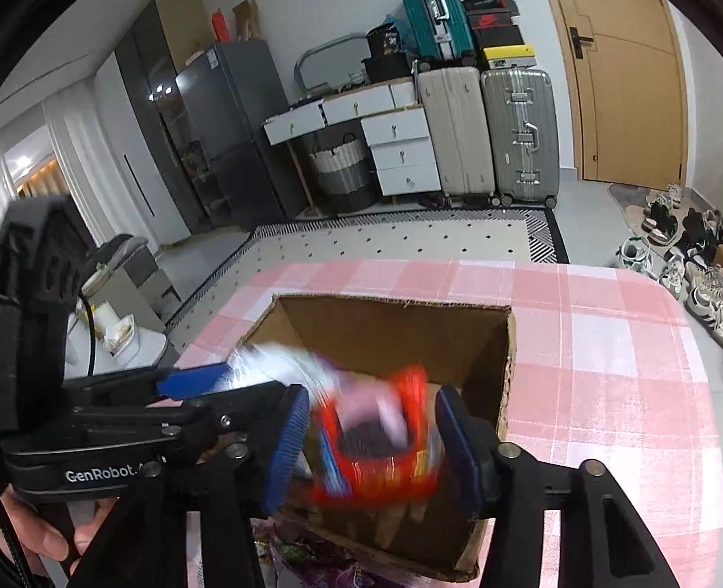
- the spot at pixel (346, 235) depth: 2.11 m
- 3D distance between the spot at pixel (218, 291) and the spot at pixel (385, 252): 1.27 m
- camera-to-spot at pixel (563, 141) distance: 2.04 m
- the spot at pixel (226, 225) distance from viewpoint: 3.22 m
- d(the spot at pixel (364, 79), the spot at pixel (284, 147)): 0.95 m
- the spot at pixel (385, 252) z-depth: 1.75 m
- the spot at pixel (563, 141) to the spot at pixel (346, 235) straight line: 2.15 m
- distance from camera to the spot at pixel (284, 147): 2.48 m
